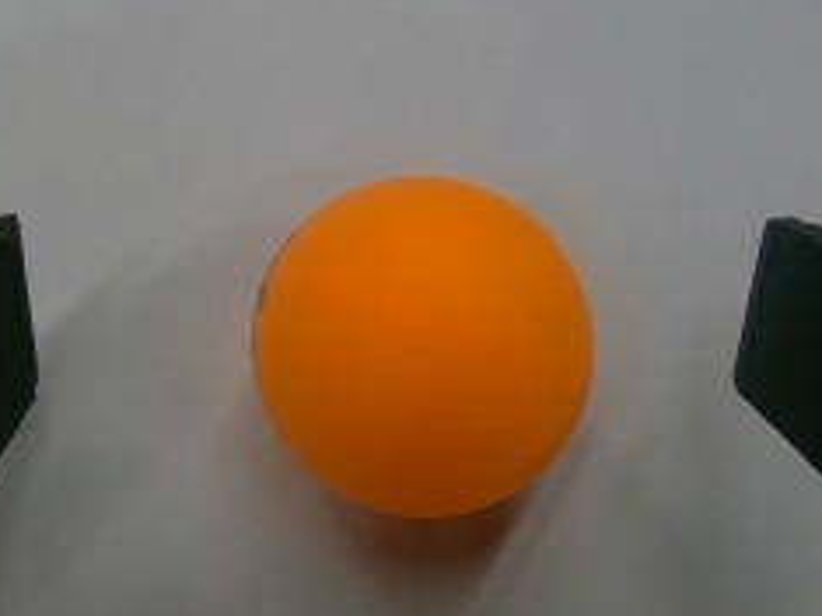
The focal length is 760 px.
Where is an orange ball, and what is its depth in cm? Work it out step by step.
Location: (421, 316)
Edges: (271, 271), (574, 423)
Span in the image = √((574 - 271)² + (423 - 271)²) = 339 px
Real span ≈ 3.8 cm
Distance from the camera = focal length × real span / span in the image = 760 × 3.8 / 339 = 8.5 cm
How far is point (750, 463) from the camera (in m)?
0.112
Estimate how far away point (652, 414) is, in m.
0.114
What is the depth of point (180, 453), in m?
0.102
